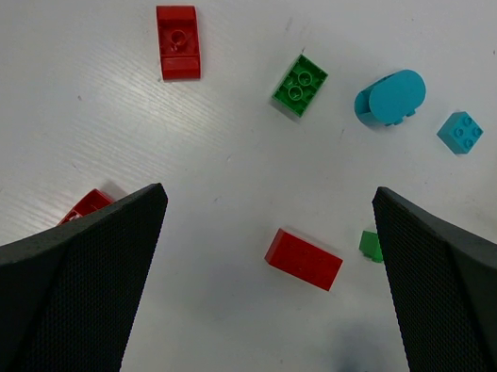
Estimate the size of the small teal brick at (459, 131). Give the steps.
True size ≈ 3.6 cm
Edge pixels: (447, 119), (473, 145)
Size in pixels = √((473 − 447)² + (145 − 119)²) = 37 px
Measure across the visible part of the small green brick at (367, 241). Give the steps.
True size ≈ 2.9 cm
Edge pixels: (365, 230), (372, 260)
Size in pixels = √((372 − 365)² + (260 − 230)²) = 31 px
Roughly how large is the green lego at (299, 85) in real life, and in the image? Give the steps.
True size ≈ 4.6 cm
Edge pixels: (286, 106), (313, 64)
Size in pixels = √((313 − 286)² + (106 − 64)²) = 50 px
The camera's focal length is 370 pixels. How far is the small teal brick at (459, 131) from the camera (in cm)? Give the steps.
Distance from the camera = focal length × true size ÷ size in pixels = 370 × 3.6 ÷ 37 = 36.0 cm
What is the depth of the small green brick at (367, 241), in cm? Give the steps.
Distance from the camera = focal length × true size ÷ size in pixels = 370 × 2.9 ÷ 31 = 34.6 cm
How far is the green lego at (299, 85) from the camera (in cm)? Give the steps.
Distance from the camera = focal length × true size ÷ size in pixels = 370 × 4.6 ÷ 50 = 34.0 cm
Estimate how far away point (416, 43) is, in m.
0.377
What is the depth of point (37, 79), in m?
0.290
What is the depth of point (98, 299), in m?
0.098
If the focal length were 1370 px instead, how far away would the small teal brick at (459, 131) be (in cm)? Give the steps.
Distance from the camera = focal length × true size ÷ size in pixels = 1370 × 3.6 ÷ 37 = 133.3 cm
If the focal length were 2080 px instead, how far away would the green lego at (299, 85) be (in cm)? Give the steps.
Distance from the camera = focal length × true size ÷ size in pixels = 2080 × 4.6 ÷ 50 = 191.4 cm
